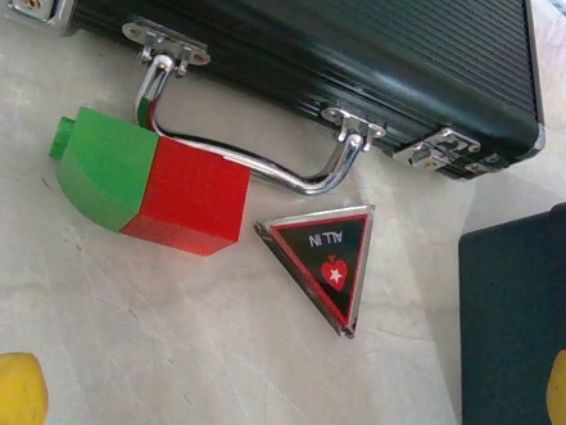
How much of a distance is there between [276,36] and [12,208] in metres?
0.12

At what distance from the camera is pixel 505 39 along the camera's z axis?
0.859 ft

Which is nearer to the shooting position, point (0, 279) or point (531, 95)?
point (0, 279)

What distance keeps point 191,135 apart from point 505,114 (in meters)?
0.15

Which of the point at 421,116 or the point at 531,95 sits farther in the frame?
the point at 531,95

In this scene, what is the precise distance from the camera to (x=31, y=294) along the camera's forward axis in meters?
0.18

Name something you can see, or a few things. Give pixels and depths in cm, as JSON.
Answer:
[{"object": "green-red block", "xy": [152, 182], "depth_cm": 18.0}]

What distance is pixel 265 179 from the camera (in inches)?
9.25

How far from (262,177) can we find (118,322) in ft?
0.29

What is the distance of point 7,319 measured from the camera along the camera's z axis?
175 millimetres

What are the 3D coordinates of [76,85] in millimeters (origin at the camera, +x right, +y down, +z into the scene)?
(-85, -53, 207)

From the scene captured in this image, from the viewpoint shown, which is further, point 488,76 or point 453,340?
point 453,340

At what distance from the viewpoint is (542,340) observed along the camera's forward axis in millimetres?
236

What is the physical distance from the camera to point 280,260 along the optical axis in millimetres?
233

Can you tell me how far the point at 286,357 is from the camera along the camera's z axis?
224 millimetres

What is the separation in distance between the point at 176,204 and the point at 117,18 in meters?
0.08

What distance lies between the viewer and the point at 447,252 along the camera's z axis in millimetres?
292

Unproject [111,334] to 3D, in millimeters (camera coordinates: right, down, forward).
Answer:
(-64, 45, 191)
